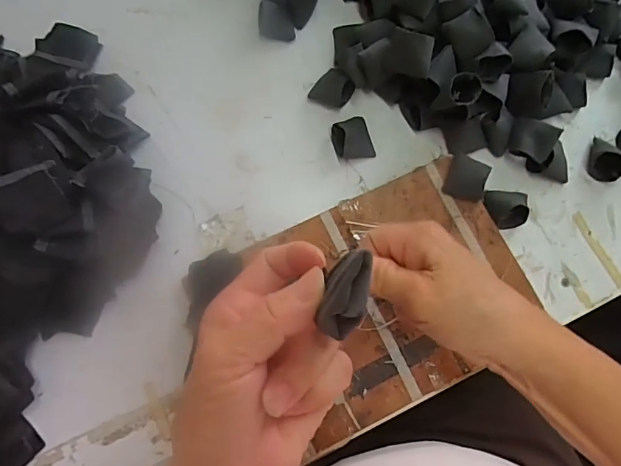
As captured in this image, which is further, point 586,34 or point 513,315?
point 586,34

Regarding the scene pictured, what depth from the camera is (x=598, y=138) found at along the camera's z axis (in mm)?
435

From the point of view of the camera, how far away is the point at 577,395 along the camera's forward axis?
21.9 cm

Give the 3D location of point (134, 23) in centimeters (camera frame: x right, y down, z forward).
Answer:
(-18.6, -22.1, 48.0)

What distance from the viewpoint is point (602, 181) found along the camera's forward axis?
1.382 feet

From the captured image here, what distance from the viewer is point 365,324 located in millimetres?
381

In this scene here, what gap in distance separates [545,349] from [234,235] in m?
0.28

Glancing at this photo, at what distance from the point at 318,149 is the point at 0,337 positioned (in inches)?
12.20

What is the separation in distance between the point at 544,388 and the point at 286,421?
0.446ft

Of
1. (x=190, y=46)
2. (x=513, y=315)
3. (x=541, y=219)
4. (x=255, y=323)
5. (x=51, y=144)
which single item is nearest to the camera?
(x=255, y=323)

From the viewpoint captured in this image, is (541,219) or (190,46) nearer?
(541,219)

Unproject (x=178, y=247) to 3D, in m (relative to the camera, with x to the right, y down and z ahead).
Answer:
(-0.120, 0.013, 0.412)

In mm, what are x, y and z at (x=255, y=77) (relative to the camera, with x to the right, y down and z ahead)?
(-56, -158, 457)

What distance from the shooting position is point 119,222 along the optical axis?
0.39 m

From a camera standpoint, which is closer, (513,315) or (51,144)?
(513,315)

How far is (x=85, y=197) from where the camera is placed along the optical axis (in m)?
0.36

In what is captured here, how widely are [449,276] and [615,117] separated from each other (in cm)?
34.7

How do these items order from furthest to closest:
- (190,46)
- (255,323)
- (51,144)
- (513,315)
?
(190,46)
(51,144)
(513,315)
(255,323)

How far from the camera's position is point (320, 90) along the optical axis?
443mm

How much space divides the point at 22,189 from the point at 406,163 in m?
0.32

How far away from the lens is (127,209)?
0.40 metres

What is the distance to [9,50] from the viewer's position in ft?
1.52

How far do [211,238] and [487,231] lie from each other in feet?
0.82
